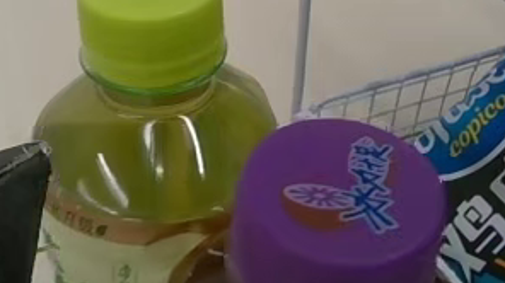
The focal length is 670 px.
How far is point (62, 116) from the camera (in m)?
0.15
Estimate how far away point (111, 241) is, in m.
0.14
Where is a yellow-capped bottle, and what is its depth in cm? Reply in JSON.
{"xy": [152, 133], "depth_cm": 14.1}
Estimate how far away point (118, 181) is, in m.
0.14
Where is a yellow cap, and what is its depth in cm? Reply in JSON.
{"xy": [149, 4], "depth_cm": 12.8}
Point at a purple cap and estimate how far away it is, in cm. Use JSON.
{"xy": [338, 222], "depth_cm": 8.7}
